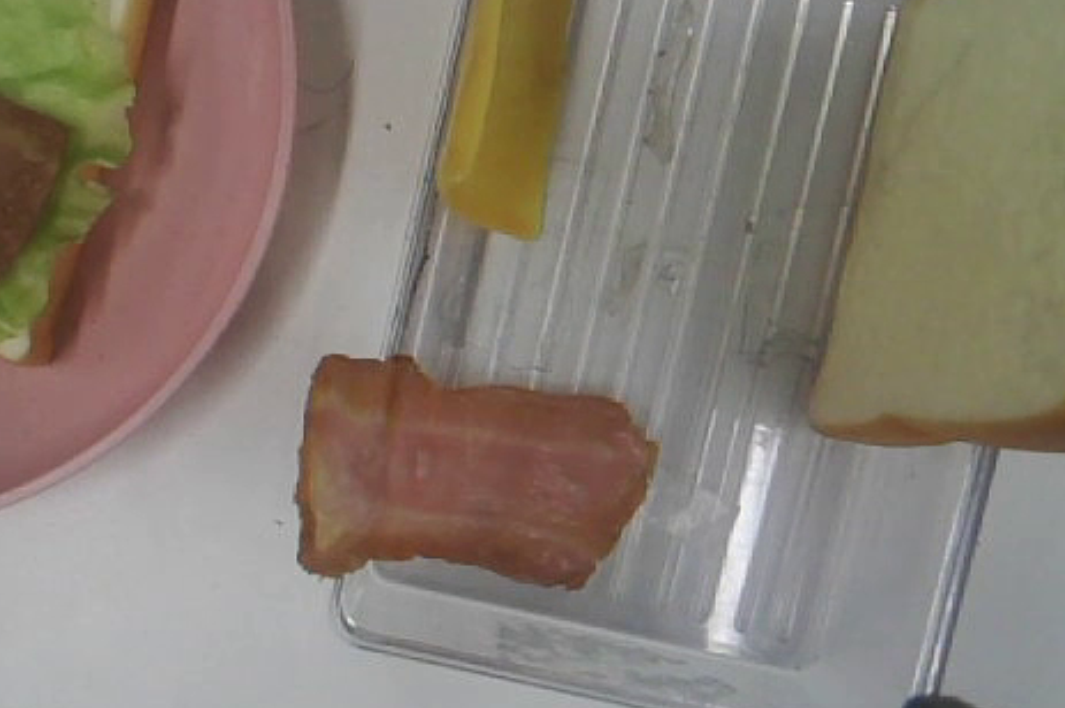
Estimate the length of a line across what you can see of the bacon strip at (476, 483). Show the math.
Physical span ≈ 4.5 cm
Endpoints: (472, 563), (482, 386)
Apparent span = √((482 - 472)² + (563 - 386)²) = 177 px
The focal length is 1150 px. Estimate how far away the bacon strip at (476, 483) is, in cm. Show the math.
Distance from the camera = focal length · physical span / apparent span = 1150 · 4.5 / 177 = 29.2 cm
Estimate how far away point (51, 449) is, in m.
0.27
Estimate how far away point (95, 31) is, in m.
0.26
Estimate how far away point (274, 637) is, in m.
0.30
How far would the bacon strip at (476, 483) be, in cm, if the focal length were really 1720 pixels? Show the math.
Distance from the camera = focal length · physical span / apparent span = 1720 · 4.5 / 177 = 43.7 cm
